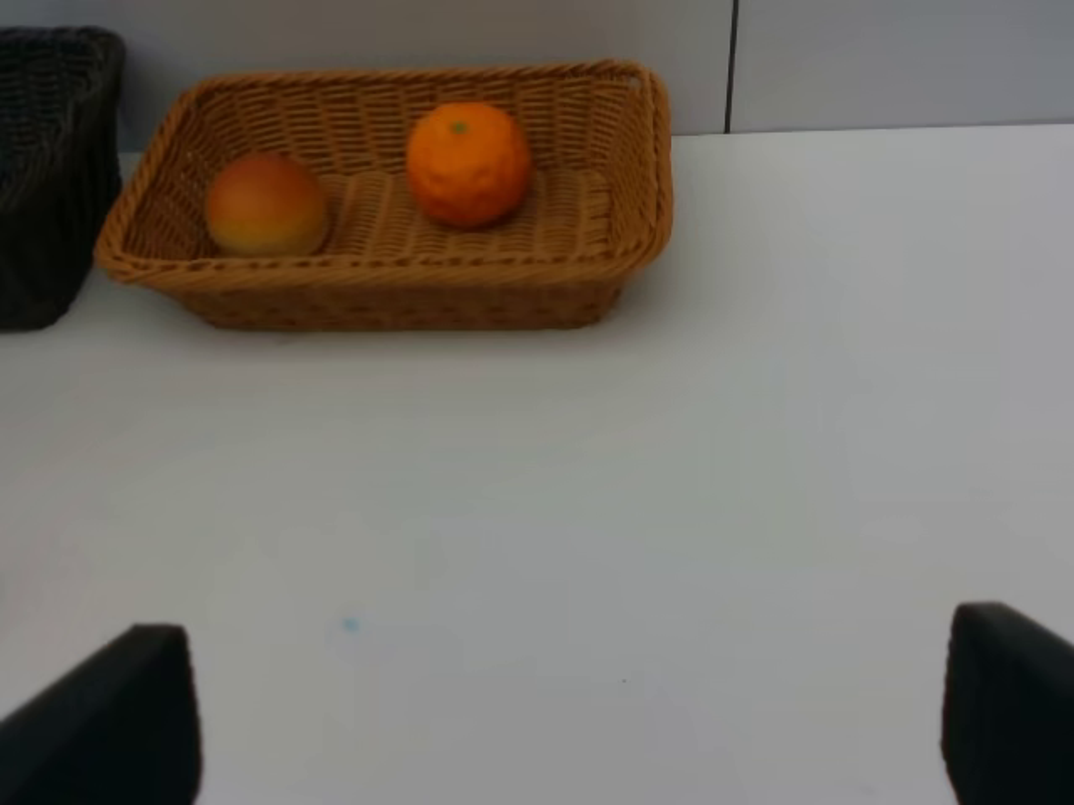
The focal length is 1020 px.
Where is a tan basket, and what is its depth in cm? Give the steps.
Location: (388, 294)
Opposite edges: (111, 212), (671, 191)
Span in the image = √((671 − 111)² + (212 − 191)²) = 560 px
Physical span ≈ 28.8 cm
Distance from the camera = focal length × physical span / span in the image = 1020 × 28.8 / 560 = 52.5 cm
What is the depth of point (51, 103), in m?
0.610
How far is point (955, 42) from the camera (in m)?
0.606
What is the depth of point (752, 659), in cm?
41.5
